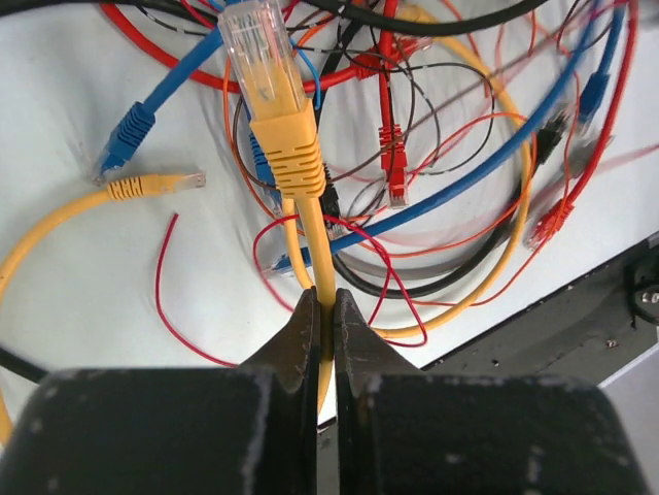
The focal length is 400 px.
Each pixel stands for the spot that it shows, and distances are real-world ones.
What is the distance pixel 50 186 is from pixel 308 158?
0.148 metres

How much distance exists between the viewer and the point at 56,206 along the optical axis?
0.184 m

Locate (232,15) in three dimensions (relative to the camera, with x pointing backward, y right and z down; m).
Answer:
(-0.080, -0.020, -0.047)

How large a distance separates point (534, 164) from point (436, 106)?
3.58 inches

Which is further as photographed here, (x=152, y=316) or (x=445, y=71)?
(x=445, y=71)

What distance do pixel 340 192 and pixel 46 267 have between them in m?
0.154

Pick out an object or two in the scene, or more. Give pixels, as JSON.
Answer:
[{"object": "yellow cable", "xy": [321, 263]}]

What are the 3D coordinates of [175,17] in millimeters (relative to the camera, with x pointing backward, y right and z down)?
(-180, -71, -106)

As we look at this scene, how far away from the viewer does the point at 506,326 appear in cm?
31.7

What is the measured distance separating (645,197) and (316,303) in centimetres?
36.2

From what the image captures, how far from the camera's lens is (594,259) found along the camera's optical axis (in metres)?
0.342

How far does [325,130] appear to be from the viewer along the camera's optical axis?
0.225m

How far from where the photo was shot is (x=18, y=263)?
0.570 feet

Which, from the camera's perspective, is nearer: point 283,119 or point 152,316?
point 283,119

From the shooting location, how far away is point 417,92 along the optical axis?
0.240 m

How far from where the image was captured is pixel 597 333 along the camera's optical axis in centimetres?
36.3

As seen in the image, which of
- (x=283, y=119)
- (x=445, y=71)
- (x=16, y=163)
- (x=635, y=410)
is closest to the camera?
(x=283, y=119)

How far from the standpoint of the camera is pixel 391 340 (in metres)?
0.278
